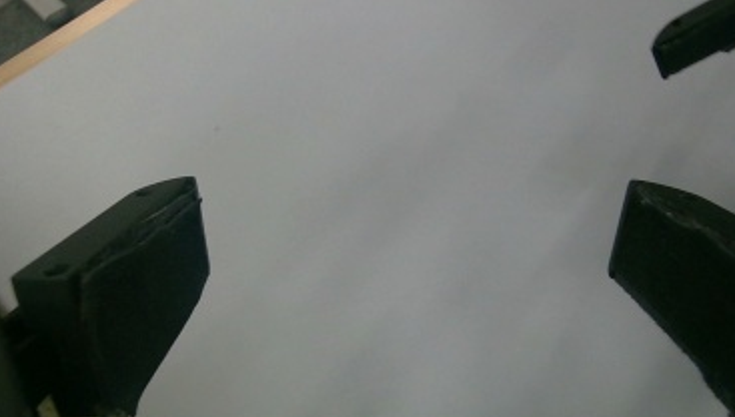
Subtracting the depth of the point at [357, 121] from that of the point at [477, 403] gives -6.4 centimeters.
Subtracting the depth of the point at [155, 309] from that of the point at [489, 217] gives 16.9 centimeters.
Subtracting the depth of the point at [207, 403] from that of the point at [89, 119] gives 6.5 centimeters.
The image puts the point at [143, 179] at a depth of 25.8 centimeters.
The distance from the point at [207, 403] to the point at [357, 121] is 17.4 centimeters.
